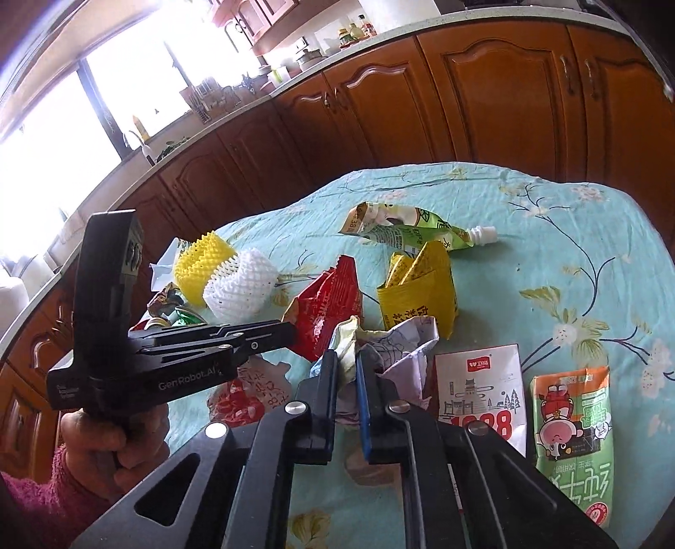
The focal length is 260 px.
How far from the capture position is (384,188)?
1.610 ft

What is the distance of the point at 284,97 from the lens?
103.2cm

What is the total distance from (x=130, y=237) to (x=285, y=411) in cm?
13.6

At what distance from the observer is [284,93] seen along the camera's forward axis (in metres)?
1.01

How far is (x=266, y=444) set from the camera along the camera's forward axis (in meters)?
0.06

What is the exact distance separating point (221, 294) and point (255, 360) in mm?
113

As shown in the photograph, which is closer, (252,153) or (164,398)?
(164,398)

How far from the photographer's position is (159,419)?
0.12 metres

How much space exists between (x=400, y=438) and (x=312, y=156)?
1.44 meters

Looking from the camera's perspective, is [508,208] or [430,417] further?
[508,208]

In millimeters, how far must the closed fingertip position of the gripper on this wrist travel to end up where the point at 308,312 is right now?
63

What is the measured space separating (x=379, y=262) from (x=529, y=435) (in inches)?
7.87

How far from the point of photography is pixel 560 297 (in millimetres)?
141

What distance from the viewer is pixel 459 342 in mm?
160

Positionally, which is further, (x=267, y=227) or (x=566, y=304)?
(x=267, y=227)

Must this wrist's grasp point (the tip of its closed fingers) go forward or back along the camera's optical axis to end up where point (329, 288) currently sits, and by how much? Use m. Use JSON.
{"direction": "forward", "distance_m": 0.048}

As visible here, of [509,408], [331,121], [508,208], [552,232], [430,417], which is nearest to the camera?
[430,417]

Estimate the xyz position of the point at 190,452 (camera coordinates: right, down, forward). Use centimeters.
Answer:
(-4.4, 4.6, 5.4)

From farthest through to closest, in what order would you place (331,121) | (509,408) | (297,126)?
(297,126)
(331,121)
(509,408)

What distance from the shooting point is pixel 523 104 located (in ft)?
1.44

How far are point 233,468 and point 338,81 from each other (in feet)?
3.74

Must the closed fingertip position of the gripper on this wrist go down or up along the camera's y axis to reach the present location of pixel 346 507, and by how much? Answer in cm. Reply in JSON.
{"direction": "down", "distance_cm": 9.0}

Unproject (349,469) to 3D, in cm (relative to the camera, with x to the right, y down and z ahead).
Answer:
(0.4, 10.9, 13.1)

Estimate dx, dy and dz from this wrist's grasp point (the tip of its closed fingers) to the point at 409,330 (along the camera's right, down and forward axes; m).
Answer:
(0.036, -0.014, 0.011)

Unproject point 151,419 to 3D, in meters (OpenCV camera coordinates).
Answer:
(-0.124, 0.084, 0.119)

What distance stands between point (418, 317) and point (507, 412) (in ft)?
0.24

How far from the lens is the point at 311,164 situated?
1334 millimetres
